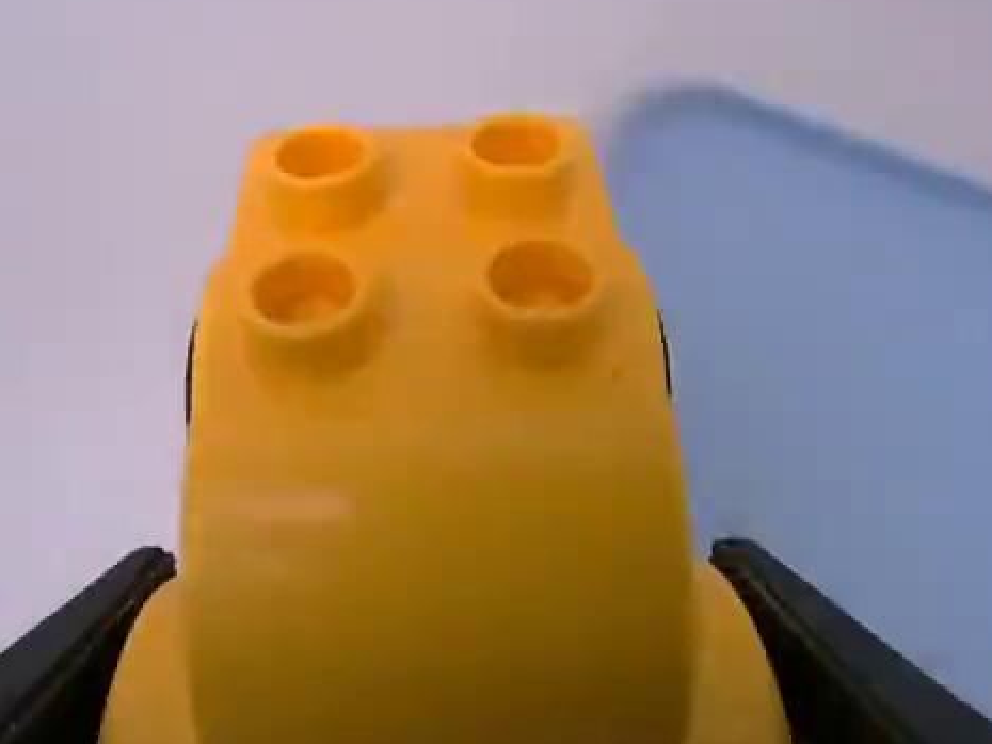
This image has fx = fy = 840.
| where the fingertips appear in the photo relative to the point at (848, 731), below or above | Above |
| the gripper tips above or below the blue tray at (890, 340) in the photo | Below |
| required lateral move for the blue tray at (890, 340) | Right |
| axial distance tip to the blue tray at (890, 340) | 15.9 centimetres |
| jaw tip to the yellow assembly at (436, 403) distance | 4.0 centimetres |
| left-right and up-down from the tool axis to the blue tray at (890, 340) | Right by 13.9 centimetres; down by 5.7 centimetres |
